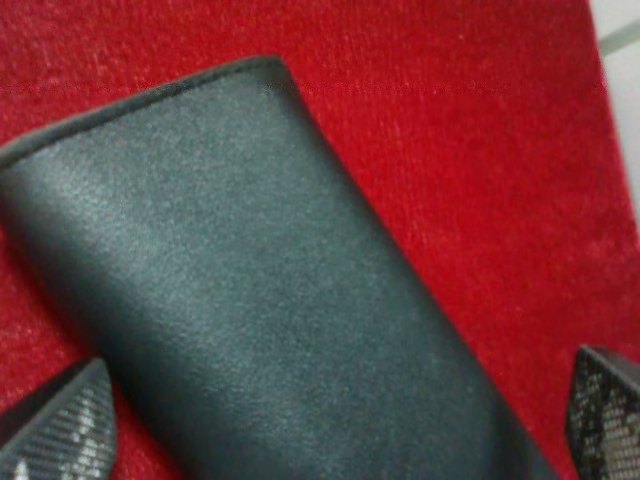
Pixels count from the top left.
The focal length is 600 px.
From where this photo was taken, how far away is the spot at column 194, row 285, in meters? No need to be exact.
0.11

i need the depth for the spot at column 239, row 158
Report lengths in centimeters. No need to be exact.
12

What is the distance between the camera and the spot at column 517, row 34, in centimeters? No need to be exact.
19

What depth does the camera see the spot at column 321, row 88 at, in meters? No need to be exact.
0.17

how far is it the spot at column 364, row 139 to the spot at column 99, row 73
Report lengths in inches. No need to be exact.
3

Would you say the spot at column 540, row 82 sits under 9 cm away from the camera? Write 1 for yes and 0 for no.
0

